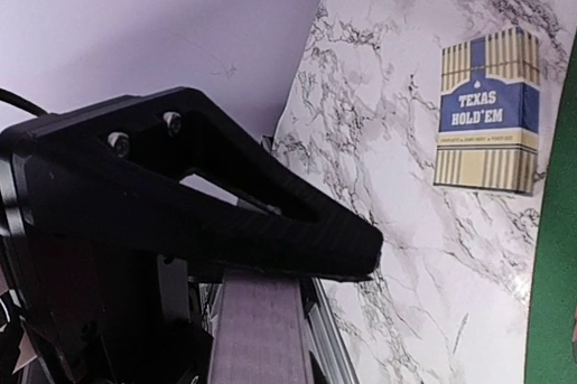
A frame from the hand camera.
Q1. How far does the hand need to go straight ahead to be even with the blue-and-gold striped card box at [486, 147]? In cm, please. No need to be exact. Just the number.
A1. 11

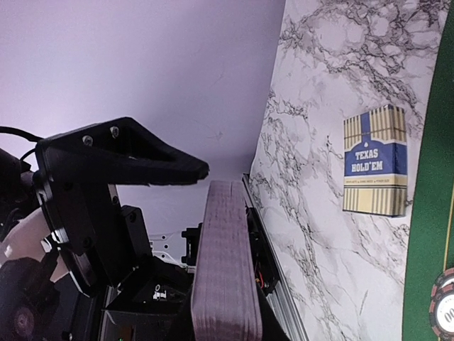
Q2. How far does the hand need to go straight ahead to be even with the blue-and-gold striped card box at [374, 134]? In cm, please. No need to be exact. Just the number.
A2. 11

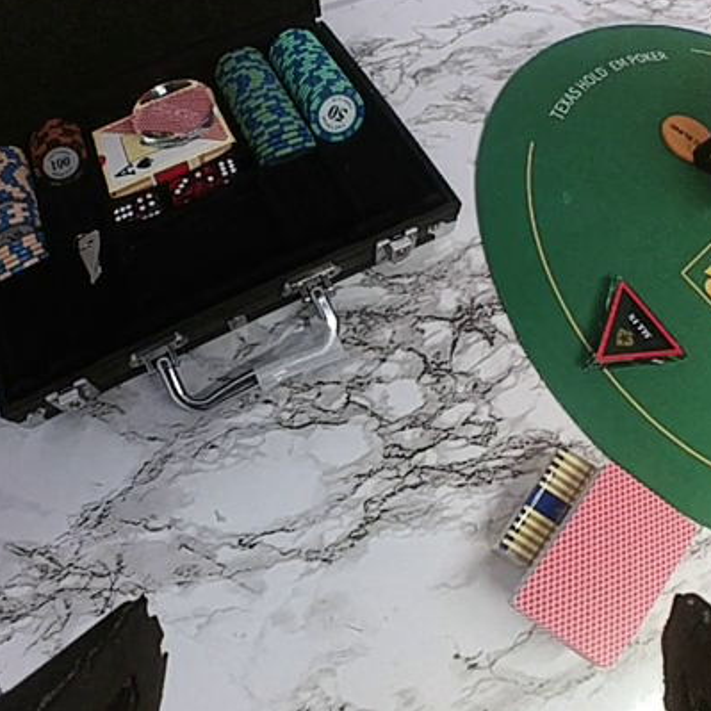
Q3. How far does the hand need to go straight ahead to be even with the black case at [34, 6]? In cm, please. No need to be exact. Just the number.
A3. 29

